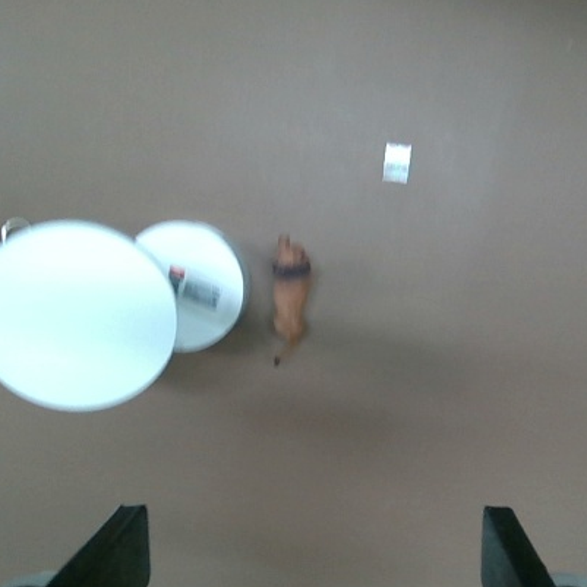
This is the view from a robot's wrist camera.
| jaw tips to the lion statue forward along the gripper's axis | 347 millimetres |
| the lion statue lateral side vs the fingertips | Left |
| Cam view up-or-down from the gripper's centerline for the lion statue | Up |
